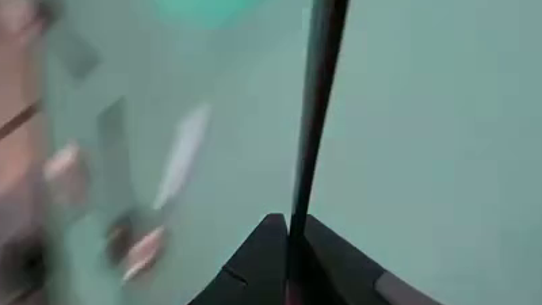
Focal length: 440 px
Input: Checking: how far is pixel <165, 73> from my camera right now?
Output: 442 millimeters
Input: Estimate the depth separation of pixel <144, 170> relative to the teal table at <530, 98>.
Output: 148 millimeters
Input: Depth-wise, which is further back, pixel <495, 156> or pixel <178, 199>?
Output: pixel <178, 199>
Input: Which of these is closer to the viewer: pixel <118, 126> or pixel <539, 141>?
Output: pixel <539, 141>
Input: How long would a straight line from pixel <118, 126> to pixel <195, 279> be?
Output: 189 millimeters
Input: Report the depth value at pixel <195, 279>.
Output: 364 millimeters
